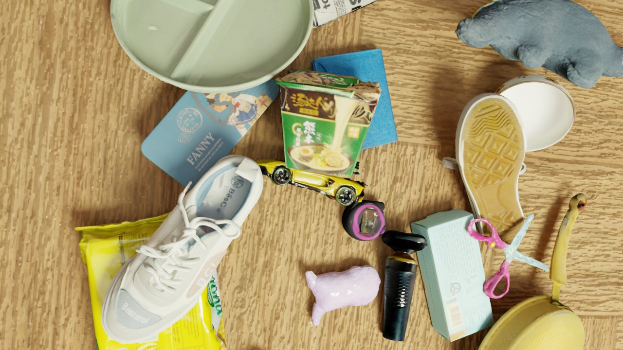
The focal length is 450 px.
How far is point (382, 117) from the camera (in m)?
0.58
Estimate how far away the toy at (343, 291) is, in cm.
61.6
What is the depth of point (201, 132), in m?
0.52
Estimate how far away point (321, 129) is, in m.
0.48
